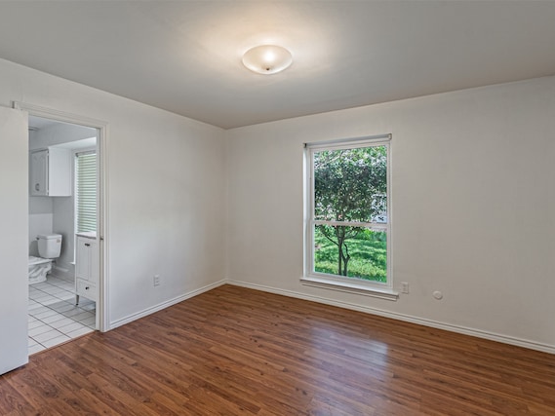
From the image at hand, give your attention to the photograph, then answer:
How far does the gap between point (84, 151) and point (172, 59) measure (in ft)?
10.8

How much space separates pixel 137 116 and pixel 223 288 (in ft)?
8.72

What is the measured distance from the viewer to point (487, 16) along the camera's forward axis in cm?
182

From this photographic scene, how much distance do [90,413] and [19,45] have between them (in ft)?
8.43

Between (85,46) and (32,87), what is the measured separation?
0.78 m

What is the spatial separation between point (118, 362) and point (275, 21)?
285cm

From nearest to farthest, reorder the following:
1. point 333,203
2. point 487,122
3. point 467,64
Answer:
point 467,64 → point 487,122 → point 333,203

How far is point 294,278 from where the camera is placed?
4097 mm

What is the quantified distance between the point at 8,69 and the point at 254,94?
6.74ft

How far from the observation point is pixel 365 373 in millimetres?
2353

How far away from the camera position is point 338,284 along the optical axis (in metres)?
3.78

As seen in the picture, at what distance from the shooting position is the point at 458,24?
6.24 feet

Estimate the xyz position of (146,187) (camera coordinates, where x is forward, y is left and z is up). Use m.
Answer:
(3.43, 1.55, 0.24)

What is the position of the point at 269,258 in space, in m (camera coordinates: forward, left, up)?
(4.31, 0.12, -0.74)

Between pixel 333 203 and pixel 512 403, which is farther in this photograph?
pixel 333 203

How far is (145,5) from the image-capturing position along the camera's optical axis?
5.42ft

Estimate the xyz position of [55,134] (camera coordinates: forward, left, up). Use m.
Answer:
(4.51, 3.49, 1.15)

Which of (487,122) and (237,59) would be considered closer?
(237,59)

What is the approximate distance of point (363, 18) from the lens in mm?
1830

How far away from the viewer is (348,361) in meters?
2.51

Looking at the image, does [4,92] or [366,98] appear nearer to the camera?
[4,92]

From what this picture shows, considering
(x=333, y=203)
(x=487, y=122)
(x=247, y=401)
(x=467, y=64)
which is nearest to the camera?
(x=247, y=401)

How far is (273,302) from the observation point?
3901 mm
